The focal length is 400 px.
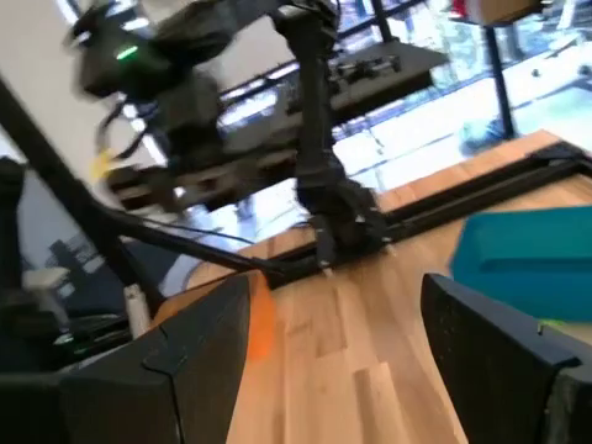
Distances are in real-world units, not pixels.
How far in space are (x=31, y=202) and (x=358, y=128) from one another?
2.589 m

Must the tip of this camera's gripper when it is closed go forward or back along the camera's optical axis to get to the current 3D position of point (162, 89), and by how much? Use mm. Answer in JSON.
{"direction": "forward", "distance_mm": 273}

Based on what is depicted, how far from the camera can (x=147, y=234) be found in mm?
641

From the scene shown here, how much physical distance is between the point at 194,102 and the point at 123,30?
9.3 cm

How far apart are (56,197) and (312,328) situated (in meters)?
0.427

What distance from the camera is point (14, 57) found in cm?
291.0

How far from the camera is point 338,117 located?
38.42 inches

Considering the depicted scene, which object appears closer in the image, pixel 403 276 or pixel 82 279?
pixel 403 276

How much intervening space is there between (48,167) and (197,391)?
0.626 m

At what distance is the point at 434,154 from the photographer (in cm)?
273.8

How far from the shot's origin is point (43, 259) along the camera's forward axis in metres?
1.817

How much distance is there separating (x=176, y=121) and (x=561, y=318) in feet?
1.403

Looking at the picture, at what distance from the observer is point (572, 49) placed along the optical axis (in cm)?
294.0

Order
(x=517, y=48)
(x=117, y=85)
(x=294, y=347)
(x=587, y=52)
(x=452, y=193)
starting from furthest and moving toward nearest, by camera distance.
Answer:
(x=517, y=48) > (x=587, y=52) > (x=452, y=193) > (x=294, y=347) > (x=117, y=85)

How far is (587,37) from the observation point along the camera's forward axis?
283.7 centimetres

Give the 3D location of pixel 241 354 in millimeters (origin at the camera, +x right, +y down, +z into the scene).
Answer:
(-13, 31, 93)

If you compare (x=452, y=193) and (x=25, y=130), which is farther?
(x=452, y=193)

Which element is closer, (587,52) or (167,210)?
(167,210)

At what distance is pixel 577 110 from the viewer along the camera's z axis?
2.391 meters

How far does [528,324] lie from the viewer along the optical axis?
7.4cm

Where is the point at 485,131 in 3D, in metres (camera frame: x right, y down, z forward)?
(1.295, -0.619, 2.700)

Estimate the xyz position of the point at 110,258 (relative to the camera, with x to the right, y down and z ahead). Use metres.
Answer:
(-0.300, 0.059, 0.651)

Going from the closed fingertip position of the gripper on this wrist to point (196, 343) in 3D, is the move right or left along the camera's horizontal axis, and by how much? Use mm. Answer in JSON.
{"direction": "left", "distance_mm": 29}

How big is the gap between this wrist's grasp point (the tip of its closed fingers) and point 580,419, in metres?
0.062

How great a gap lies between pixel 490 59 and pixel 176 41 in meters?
2.418

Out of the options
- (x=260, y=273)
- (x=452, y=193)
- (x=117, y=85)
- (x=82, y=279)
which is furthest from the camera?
(x=82, y=279)

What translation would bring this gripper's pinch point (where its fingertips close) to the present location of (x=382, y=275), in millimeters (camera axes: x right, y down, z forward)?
(118, 62, 490)
